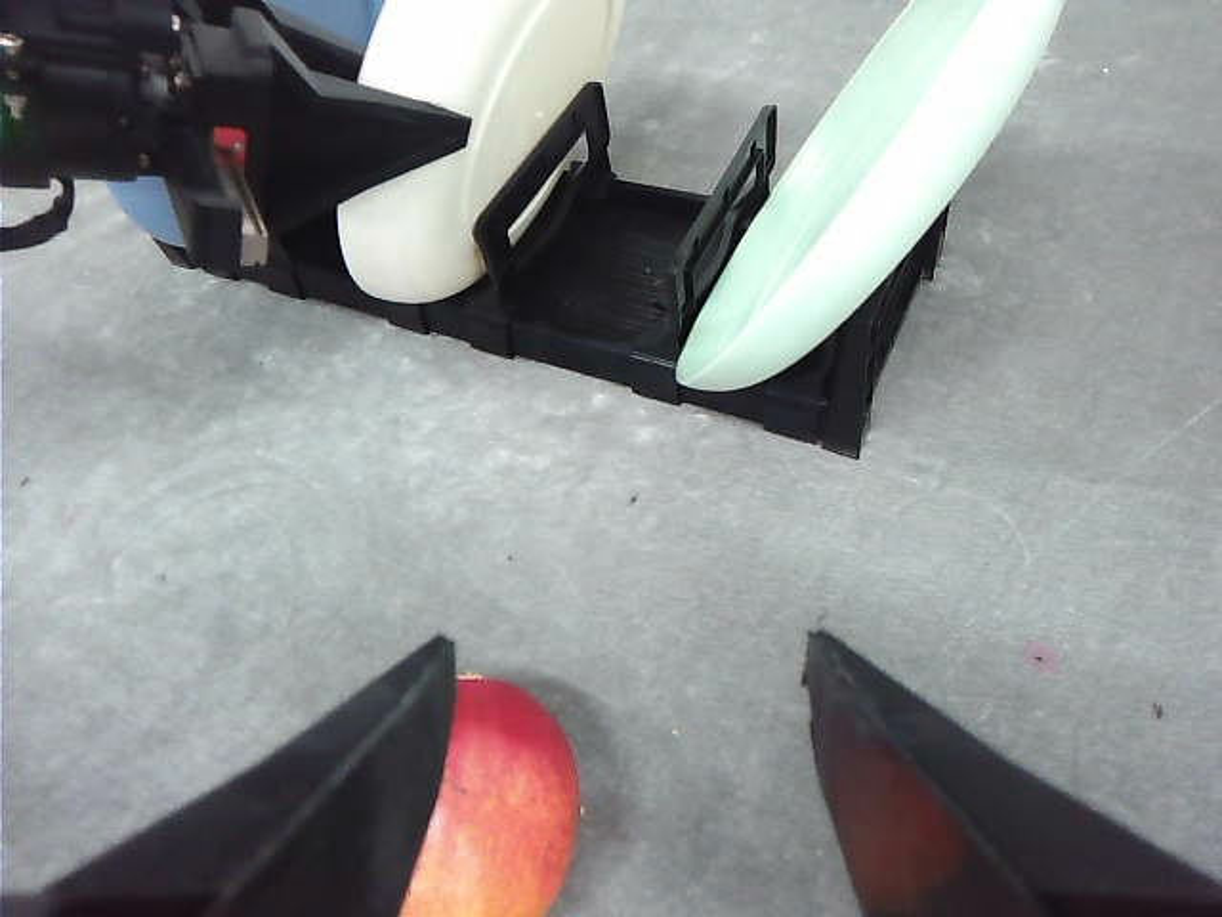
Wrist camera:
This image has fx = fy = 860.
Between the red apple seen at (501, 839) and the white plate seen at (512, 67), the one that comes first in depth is the red apple.
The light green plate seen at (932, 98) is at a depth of 21.9 cm.
